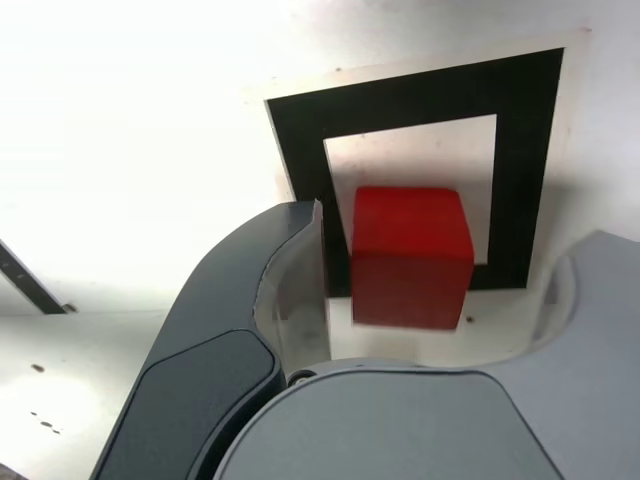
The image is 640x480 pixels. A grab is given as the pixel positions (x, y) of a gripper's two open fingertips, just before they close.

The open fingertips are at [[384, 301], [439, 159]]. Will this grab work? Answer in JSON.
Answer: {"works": true}

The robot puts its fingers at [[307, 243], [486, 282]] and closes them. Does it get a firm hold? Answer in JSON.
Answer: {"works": true}

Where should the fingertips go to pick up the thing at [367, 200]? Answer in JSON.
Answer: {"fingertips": [[328, 239], [483, 242]]}

